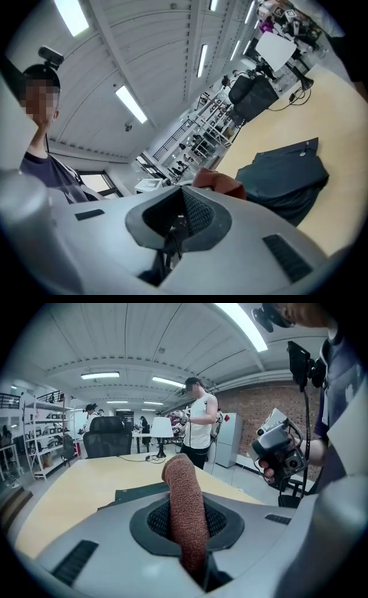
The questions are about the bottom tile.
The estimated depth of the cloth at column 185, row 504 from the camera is 7.0 centimetres.
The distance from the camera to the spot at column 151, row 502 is 7.2 centimetres.
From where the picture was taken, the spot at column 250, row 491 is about 136.9 centimetres away.
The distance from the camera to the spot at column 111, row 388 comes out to 261.6 centimetres.
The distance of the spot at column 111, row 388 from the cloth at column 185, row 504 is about 480.5 centimetres.
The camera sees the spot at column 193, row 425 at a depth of 87.0 centimetres.
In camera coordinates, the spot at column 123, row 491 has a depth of 31.1 centimetres.
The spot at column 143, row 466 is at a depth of 61.4 centimetres.
